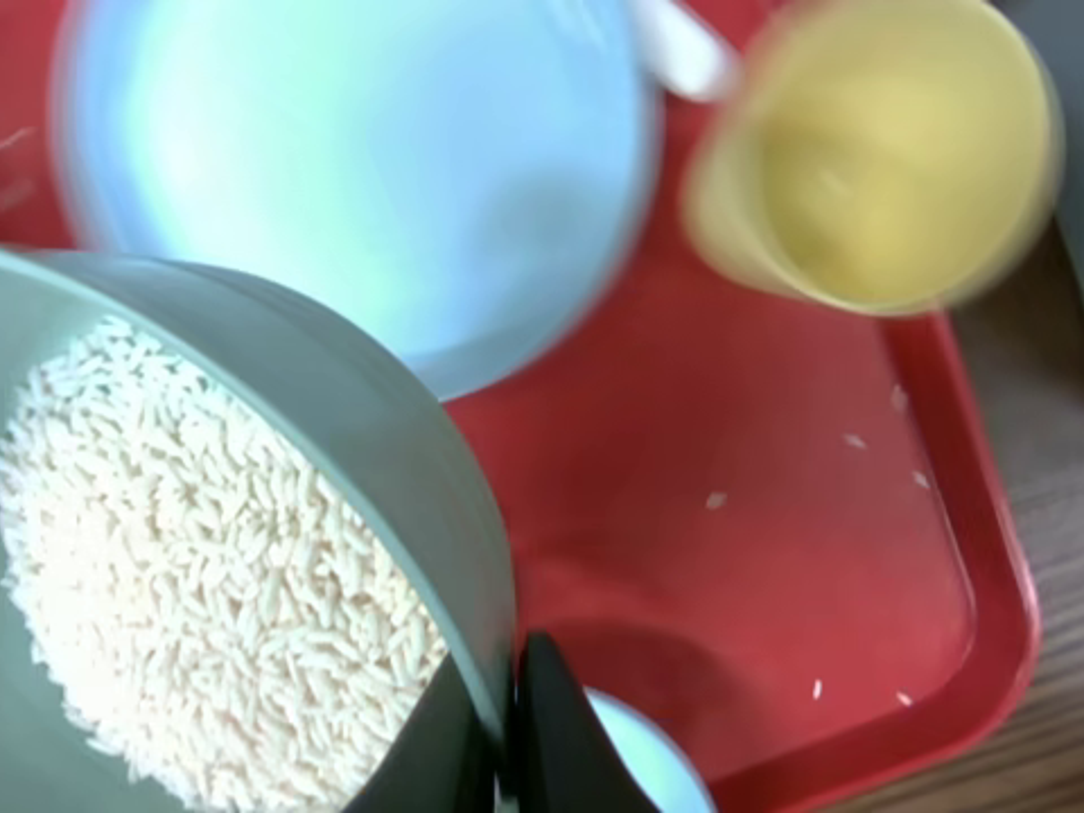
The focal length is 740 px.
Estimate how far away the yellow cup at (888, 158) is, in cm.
21.8
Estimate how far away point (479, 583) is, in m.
0.086
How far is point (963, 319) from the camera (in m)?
0.260
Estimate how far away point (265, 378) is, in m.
0.074
